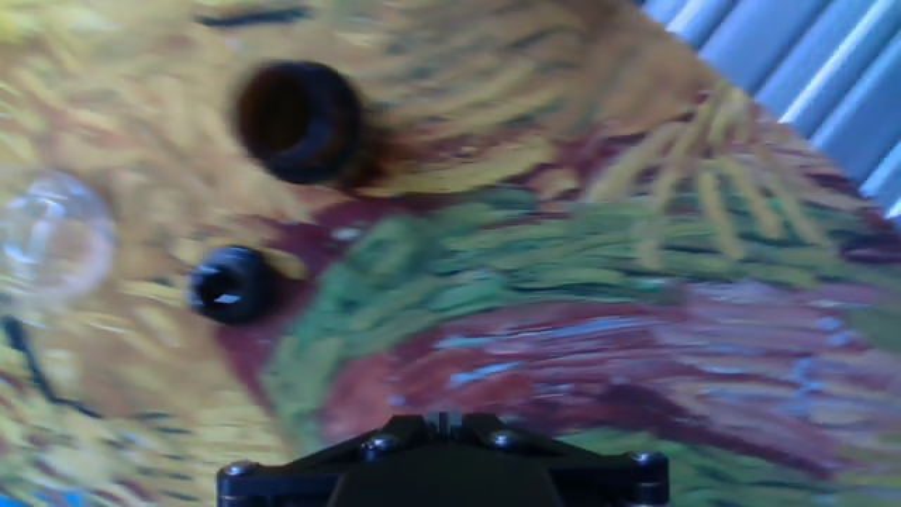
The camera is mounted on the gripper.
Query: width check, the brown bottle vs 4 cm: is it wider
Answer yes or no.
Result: Yes
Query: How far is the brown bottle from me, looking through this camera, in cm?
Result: 26.4 cm
